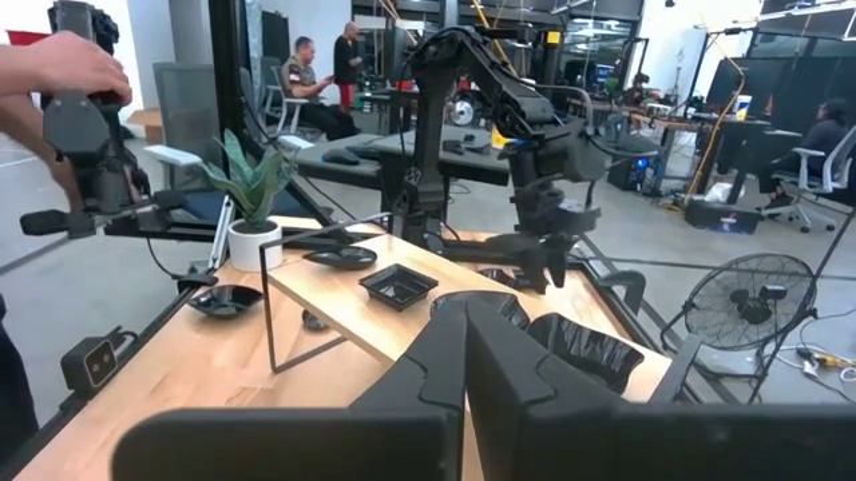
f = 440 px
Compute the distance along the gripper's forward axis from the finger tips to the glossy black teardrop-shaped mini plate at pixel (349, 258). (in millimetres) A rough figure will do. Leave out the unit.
370

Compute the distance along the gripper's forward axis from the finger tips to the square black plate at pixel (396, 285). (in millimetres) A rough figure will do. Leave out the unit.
319

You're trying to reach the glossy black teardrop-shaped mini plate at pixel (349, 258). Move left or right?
left

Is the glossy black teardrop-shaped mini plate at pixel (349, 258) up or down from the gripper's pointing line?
down

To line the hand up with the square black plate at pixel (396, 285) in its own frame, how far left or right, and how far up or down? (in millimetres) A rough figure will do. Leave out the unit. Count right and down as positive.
[-41, 147]

